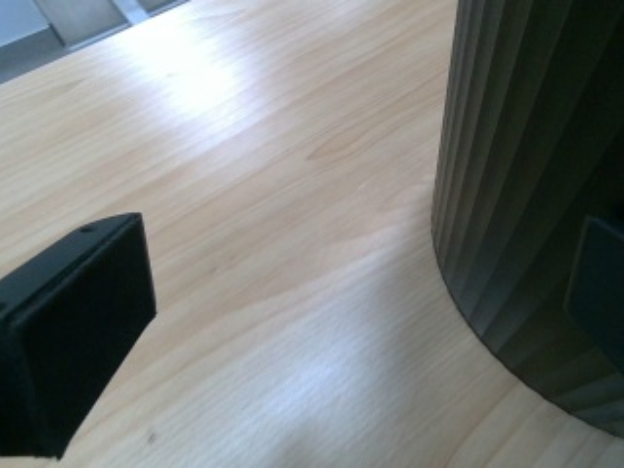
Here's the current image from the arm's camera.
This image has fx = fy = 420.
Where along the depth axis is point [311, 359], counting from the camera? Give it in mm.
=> Around 190 mm.
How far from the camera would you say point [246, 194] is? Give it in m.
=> Around 0.244 m.
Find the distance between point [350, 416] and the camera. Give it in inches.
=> Around 6.9 in.
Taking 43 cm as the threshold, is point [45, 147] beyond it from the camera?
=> No.
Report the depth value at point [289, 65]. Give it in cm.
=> Around 30.3 cm.
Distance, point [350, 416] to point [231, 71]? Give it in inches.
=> Around 9.6 in.
